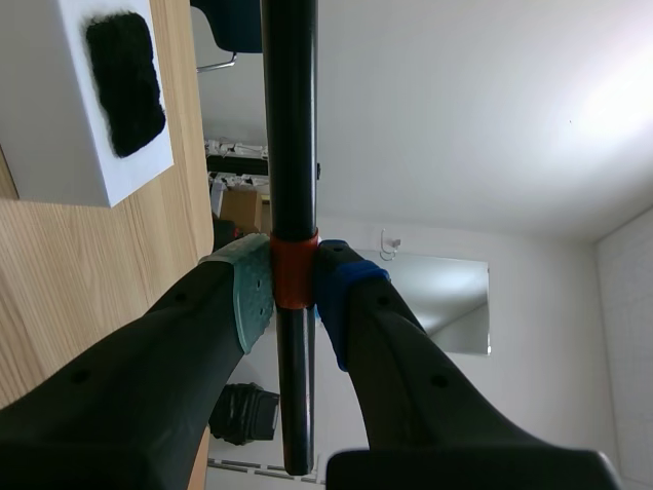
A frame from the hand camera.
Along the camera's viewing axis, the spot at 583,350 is 2.42 m out.
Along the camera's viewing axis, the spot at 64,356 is 0.39 m out.
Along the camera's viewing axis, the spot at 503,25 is 1.23 m out.
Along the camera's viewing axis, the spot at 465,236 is 2.71 m out.
